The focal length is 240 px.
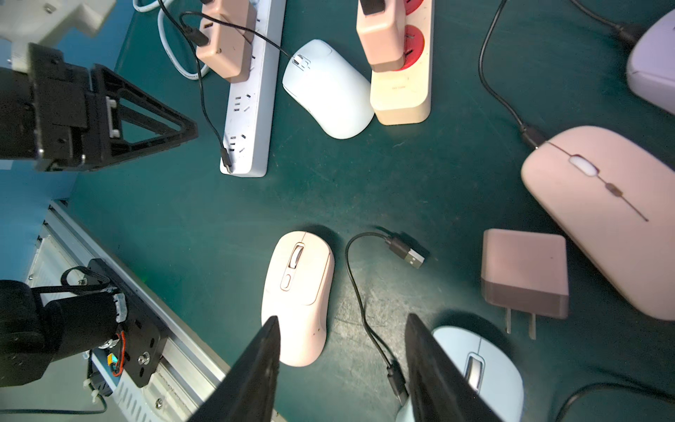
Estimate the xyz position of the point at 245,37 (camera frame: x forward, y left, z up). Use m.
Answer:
(0.256, 0.099, 0.165)

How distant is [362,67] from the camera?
0.24 m

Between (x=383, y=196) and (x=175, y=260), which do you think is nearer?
(x=383, y=196)

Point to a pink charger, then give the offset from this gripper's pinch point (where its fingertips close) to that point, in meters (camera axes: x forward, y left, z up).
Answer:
[222, 50], offset (0.133, 0.112, 0.186)

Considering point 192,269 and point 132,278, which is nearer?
point 192,269

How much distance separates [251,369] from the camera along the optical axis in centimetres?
7.2

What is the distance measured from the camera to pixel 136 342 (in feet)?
0.95

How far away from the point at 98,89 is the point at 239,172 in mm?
115

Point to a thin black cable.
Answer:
[270,42]

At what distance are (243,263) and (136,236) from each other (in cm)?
20.1

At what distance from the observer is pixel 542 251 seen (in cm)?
14.6

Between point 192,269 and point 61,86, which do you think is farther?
point 192,269

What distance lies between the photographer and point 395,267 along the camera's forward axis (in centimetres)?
20.1

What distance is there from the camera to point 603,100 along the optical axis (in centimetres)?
16.5

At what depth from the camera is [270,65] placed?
26.8 cm

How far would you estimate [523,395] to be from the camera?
144 millimetres

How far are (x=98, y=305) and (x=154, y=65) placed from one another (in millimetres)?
342

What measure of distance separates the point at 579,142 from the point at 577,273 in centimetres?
8.0

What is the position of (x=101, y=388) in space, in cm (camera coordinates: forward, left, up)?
(31.2, 31.0, -23.0)
